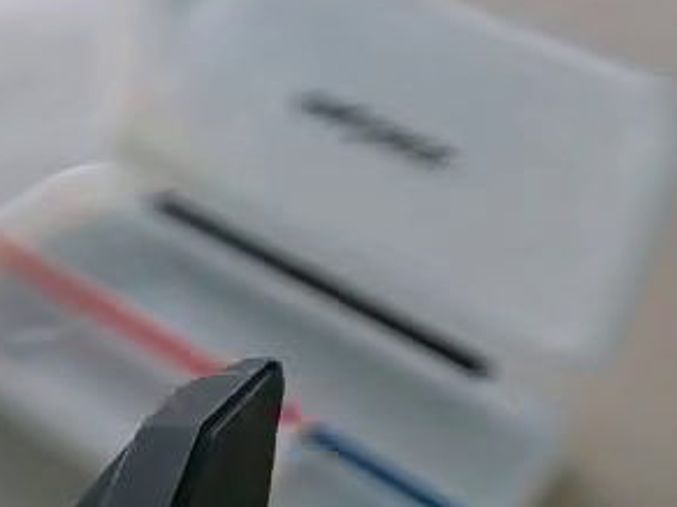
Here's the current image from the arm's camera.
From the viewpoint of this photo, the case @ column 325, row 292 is 31 cm away.
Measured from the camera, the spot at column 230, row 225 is 33 cm away.
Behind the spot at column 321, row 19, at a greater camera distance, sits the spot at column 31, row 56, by 15 cm.
